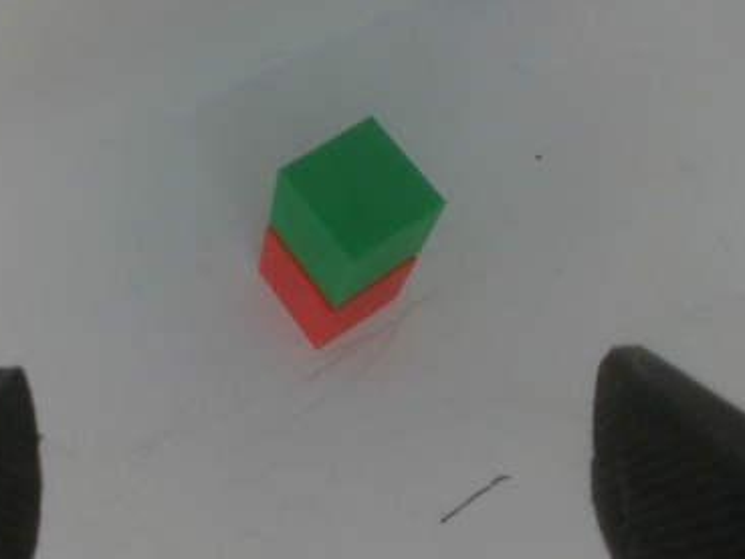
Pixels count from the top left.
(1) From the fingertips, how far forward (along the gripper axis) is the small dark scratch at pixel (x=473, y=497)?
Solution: 9.0 in.
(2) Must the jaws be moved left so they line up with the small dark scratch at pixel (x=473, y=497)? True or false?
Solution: False
